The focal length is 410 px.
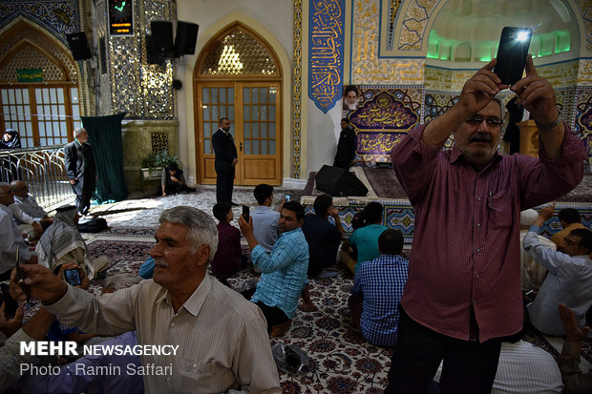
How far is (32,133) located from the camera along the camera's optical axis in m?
9.52

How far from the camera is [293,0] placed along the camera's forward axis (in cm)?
743

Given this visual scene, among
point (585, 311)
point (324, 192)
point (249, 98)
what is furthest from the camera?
point (249, 98)

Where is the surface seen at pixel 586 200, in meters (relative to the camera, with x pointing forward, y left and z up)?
(4.58, -3.26, -0.04)

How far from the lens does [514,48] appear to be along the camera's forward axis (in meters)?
1.09

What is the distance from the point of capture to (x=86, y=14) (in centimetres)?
855

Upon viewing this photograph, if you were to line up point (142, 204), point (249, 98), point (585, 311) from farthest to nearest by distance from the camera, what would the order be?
point (249, 98) → point (142, 204) → point (585, 311)

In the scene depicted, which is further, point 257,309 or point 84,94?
point 84,94

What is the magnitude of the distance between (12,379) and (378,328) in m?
1.86

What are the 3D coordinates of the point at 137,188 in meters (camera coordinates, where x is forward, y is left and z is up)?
(7.56, 2.94, 0.16)

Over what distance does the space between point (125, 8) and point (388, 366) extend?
23.7 feet

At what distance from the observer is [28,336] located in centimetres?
141

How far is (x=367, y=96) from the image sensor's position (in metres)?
7.35

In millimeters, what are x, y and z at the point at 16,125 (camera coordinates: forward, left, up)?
(9484, 6484, 1663)

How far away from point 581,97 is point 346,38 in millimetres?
4292

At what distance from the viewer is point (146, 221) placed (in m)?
5.50

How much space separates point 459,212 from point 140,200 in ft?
21.2

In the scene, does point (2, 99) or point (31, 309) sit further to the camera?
point (2, 99)

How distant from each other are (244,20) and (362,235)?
5.83 meters

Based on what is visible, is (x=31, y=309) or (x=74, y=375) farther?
(x=31, y=309)

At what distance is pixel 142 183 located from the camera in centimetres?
751

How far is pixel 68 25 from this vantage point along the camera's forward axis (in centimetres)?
853

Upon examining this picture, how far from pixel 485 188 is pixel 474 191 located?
4cm
